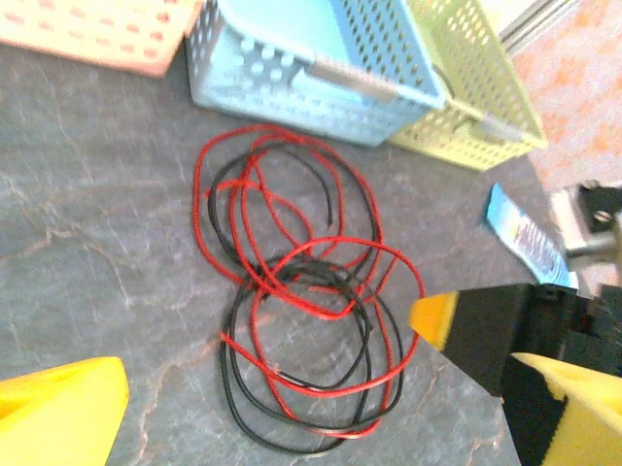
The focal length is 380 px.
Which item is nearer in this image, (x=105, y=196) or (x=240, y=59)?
(x=105, y=196)

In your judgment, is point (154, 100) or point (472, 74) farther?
point (472, 74)

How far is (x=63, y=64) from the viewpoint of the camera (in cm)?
24.4

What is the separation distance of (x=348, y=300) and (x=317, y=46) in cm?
28.1

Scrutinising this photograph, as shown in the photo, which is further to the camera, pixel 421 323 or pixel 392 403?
pixel 392 403

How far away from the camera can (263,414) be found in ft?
0.73

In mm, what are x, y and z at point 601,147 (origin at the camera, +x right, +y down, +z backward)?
(475, -140, -610)

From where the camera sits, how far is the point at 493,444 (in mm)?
315

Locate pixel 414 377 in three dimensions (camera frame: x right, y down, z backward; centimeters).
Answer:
(8.5, 11.3, -29.9)

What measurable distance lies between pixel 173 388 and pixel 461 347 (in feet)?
0.51

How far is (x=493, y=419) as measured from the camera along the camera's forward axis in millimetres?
327

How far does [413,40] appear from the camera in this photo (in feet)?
1.20

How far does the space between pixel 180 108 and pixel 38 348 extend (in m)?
0.18

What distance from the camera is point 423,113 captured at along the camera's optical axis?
13.25 inches

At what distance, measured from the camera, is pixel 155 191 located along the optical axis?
9.58 inches

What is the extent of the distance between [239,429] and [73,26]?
252mm

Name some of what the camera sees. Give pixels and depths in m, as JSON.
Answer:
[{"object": "blue basket", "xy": [292, 92], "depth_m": 0.286}, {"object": "table", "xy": [86, 224], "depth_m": 0.212}]

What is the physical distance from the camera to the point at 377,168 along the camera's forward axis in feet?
1.26
